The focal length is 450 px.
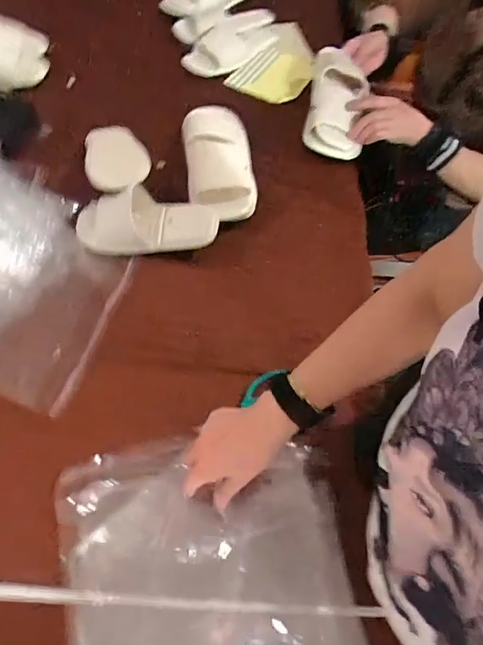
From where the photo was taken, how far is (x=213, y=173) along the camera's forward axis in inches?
29.87

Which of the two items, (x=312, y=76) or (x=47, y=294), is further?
(x=312, y=76)

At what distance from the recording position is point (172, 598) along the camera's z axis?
19.32 inches

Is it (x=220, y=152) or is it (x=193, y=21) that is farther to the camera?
(x=193, y=21)

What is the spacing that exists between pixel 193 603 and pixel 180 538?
0.224ft

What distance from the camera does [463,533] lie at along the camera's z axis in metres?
0.28

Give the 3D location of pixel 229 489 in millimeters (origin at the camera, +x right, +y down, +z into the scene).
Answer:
(-13, 180, 484)

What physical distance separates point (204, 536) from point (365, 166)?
735mm

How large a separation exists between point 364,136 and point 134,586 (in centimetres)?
81.8

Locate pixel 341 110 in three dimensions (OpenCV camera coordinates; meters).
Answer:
(0.189, -0.400, 0.850)

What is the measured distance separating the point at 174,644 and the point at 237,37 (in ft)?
3.65

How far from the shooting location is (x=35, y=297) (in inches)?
25.30

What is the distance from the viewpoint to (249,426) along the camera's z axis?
18.50 inches

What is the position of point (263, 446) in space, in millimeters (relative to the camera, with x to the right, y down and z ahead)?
(22, 127, 458)

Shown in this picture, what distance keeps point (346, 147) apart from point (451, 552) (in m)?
0.75

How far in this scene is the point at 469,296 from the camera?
0.42 meters

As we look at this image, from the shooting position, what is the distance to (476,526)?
26.6cm

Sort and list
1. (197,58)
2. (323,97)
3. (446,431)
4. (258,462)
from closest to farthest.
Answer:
(446,431) → (258,462) → (323,97) → (197,58)

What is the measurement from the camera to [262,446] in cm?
45.9

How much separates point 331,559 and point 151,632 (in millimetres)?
210

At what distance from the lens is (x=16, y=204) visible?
0.72 metres

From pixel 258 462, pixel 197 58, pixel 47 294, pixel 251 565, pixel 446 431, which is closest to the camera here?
pixel 446 431

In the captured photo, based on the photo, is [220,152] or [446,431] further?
[220,152]
